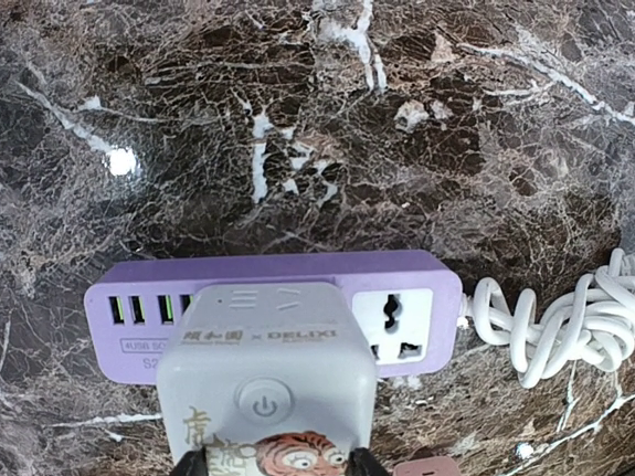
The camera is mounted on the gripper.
### Of the two ends of the x-interval covering the purple power strip and the white adapter block near [267, 370], which, right or left, is set by the white adapter block near [267, 370]?
1) right
2) left
1) right

### Nudging the purple power strip sideways with fingers on its left side in the camera's view: away from the gripper or toward the gripper?
1) away from the gripper
2) toward the gripper
2) toward the gripper

